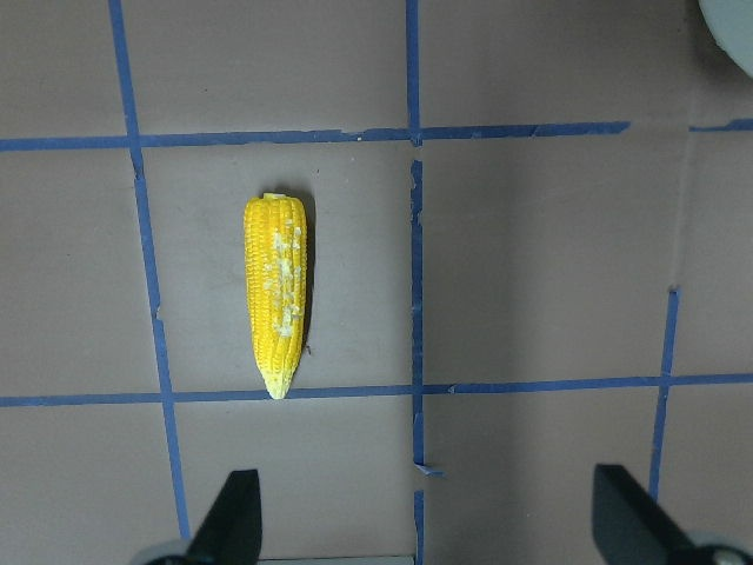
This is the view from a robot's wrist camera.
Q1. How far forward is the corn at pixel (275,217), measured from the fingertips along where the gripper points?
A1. About 284mm, forward only.

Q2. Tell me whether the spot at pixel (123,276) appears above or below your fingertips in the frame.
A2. The spot at pixel (123,276) appears above the fingertips in the frame.

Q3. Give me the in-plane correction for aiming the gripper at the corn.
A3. Translate 97mm to the left and 80mm up.

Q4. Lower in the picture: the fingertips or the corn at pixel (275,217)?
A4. In the picture, the fingertips appear lower than the corn at pixel (275,217).

